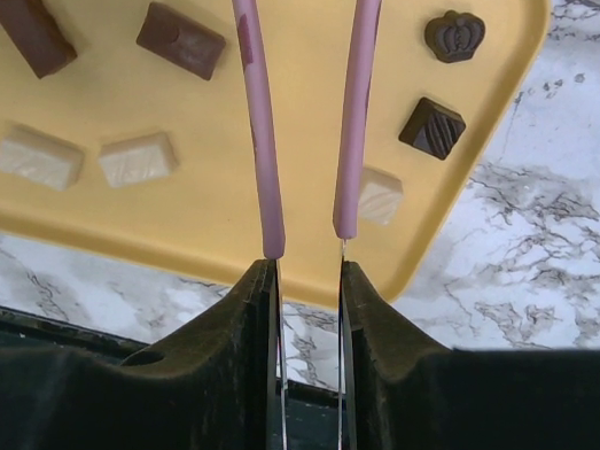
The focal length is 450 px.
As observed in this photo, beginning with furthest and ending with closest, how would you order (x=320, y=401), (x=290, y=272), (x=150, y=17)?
(x=320, y=401)
(x=290, y=272)
(x=150, y=17)

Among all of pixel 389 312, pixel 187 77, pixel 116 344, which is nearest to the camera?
pixel 389 312

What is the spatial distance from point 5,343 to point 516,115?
1.171ft

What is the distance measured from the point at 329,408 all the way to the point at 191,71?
28.0 centimetres

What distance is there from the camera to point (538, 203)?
10.99 inches

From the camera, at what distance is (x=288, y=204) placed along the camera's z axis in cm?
26.7

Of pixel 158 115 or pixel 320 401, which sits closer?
pixel 158 115

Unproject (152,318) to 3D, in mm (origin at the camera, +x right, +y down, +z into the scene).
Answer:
(-98, 62, 308)

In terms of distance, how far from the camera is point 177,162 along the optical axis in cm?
25.1

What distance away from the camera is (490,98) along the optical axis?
0.24 m

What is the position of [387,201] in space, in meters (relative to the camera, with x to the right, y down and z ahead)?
(0.049, -0.013, 0.252)

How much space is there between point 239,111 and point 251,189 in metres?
0.05

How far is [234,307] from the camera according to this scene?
0.10m

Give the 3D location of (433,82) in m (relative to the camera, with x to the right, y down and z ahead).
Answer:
(0.071, -0.077, 0.235)

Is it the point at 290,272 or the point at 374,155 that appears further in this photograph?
the point at 290,272

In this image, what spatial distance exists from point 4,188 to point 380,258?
22.1 cm

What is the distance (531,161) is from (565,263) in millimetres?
90

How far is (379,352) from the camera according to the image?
0.241ft

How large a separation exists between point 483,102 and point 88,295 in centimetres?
26.7

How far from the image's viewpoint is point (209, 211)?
0.875 feet

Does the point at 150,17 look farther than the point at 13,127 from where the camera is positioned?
No

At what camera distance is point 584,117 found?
252mm

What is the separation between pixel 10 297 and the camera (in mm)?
293
